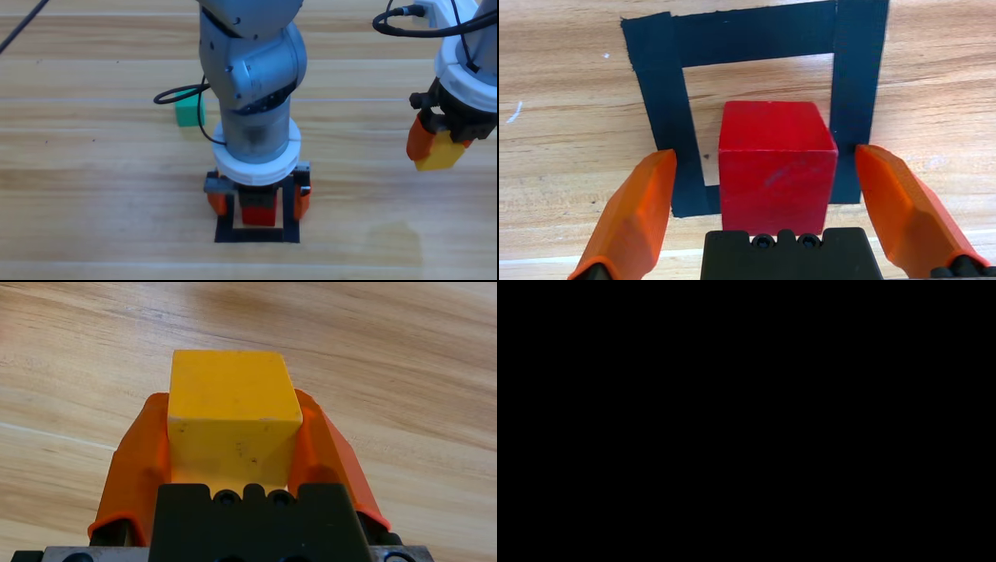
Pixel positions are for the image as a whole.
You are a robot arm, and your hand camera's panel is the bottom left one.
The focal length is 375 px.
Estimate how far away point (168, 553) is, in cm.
6.6
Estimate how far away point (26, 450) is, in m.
0.26
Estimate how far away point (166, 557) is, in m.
0.07
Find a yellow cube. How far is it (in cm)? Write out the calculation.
Position in the image: (233, 408)
Endpoints: (167, 421), (302, 421)
Span in pixels = 302 - 167 = 135 px
Actual span ~ 4.0 cm
Depth = focal length * actual span / span in pixels = 375 * 4.0 / 135 = 11.1 cm
